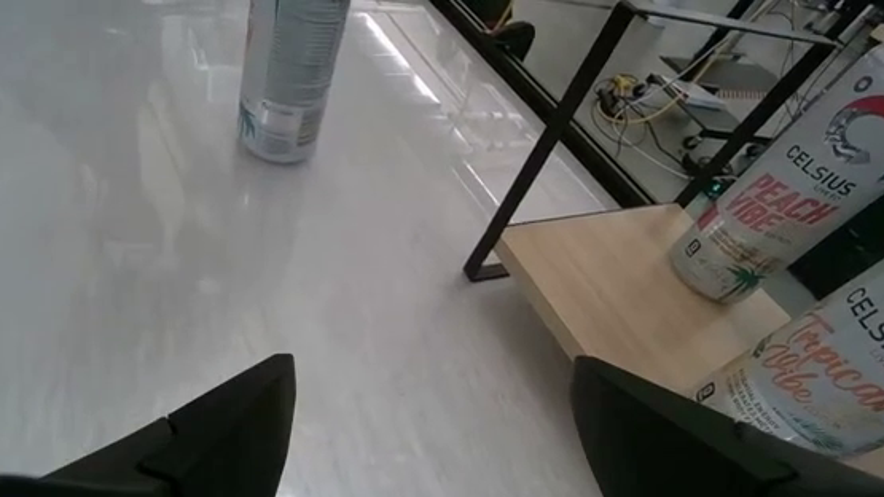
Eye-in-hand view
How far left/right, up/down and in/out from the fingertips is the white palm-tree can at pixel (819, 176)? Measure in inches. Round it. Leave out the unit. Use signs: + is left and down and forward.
-9, -1, 7
